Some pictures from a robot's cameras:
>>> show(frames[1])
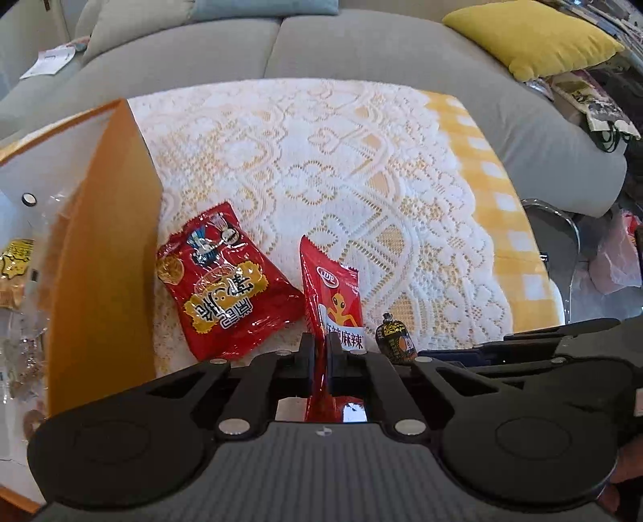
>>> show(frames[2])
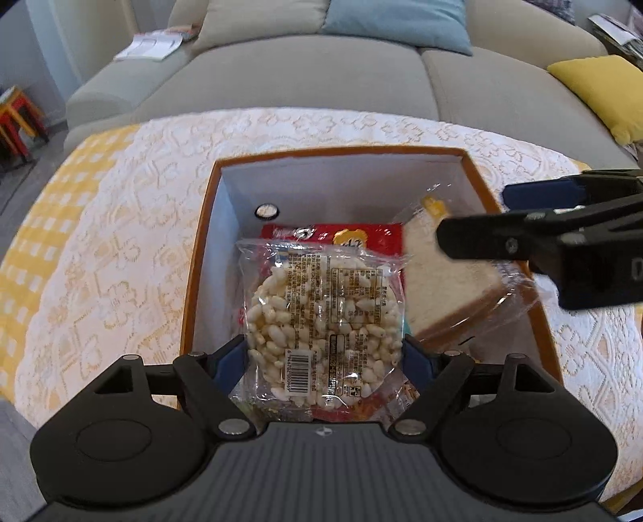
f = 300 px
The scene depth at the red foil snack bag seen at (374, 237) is 240 mm.
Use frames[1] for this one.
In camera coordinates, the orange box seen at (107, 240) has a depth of 156 mm.
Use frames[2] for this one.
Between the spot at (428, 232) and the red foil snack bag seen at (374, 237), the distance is 44 mm.
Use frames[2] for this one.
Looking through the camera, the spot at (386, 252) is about 231 mm away.
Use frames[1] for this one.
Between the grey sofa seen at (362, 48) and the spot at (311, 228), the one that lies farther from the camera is the grey sofa seen at (362, 48).
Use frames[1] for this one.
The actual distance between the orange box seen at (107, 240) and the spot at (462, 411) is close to 203 mm.
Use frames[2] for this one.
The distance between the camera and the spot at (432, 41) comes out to 621 mm.
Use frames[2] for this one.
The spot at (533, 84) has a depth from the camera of 569 mm.
